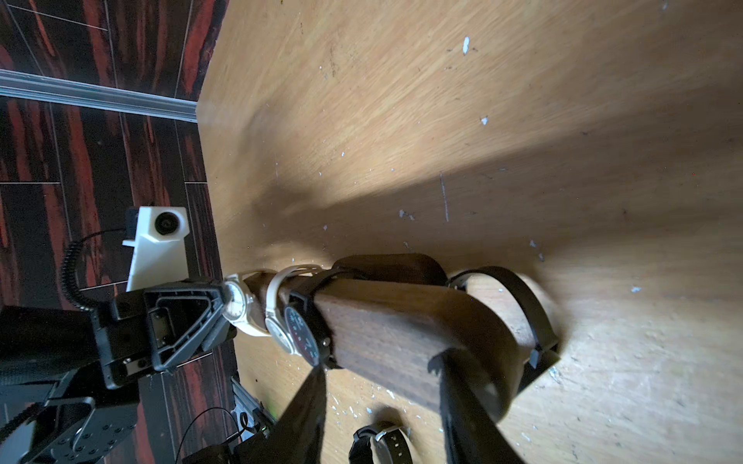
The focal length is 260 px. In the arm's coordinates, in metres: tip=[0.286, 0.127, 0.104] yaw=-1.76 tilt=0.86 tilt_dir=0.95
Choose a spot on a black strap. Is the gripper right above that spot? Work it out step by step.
Black strap: pixel (526, 305)
Going straight down, the gripper lands at: (402, 361)
Error right in the image: about 0.025 m
Error up in the image: about 0.012 m
Image right, in the arm's axes = (cos(yaw), sin(yaw)) = (cos(-1.76), sin(-1.76)) = (-0.188, -0.982)
Image up, in the arm's axes = (-sin(yaw), cos(yaw)) = (0.982, -0.188)
Move = error right * image right + error up * image up = 0.025 * (-0.188, -0.982) + 0.012 * (0.982, -0.188) = (0.007, -0.027) m
New position = tip + move = (0.286, 0.127) + (0.007, -0.027) = (0.293, 0.100) m
Distance to move = sqrt(0.007^2 + (-0.027)^2) = 0.028 m
Lined up (within 0.02 m)? 0.028 >= 0.02, so no
